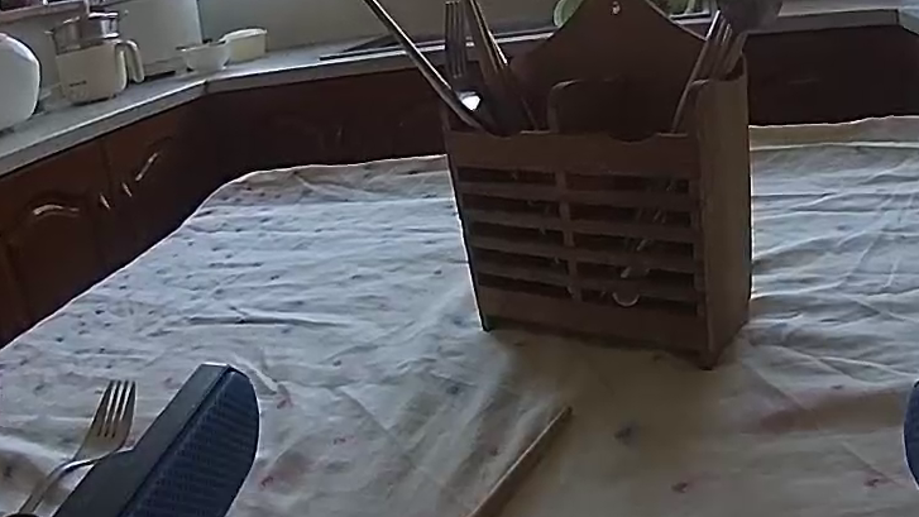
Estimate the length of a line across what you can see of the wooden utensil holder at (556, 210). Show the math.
True span: about 15.7 cm
Edges: (470, 270), (749, 212)
Span in pixels = sqrt((749 - 470)^2 + (270 - 212)^2) = 285 px
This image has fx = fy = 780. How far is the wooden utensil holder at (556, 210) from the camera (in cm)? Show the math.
Distance from the camera = focal length * true span / span in pixels = 780 * 15.7 / 285 = 43.0 cm
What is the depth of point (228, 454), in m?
0.094
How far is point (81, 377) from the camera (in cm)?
39.6
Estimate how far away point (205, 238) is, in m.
0.652
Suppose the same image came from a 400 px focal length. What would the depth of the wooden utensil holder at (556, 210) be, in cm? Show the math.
Distance from the camera = focal length * true span / span in pixels = 400 * 15.7 / 285 = 22.0 cm
